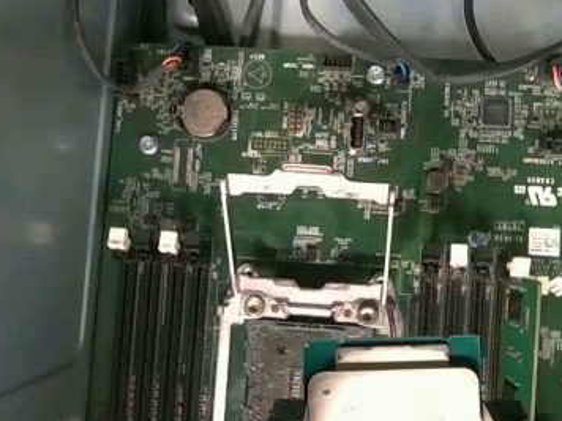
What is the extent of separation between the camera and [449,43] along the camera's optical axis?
0.881ft

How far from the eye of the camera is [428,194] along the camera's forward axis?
10.11 inches

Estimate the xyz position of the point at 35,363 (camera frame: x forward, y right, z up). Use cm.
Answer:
(23.6, -8.6, -5.4)

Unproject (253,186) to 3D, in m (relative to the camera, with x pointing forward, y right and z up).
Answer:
(0.222, -0.009, 0.008)

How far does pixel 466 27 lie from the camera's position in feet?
0.873

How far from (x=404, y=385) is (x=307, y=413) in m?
0.025

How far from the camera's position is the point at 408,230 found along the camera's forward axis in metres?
0.258

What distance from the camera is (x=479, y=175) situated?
0.833ft

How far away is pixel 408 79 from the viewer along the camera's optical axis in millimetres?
251

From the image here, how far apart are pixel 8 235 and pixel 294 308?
0.107 metres

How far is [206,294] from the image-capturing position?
26.6 cm

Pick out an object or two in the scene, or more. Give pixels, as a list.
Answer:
- cpu cover [310,185]

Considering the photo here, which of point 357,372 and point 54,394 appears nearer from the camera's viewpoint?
point 357,372

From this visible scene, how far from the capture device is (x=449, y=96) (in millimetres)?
257

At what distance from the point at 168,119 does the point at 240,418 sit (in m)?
0.129

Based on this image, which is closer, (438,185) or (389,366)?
(389,366)

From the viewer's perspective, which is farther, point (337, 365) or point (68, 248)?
point (68, 248)

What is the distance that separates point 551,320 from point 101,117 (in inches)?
8.06
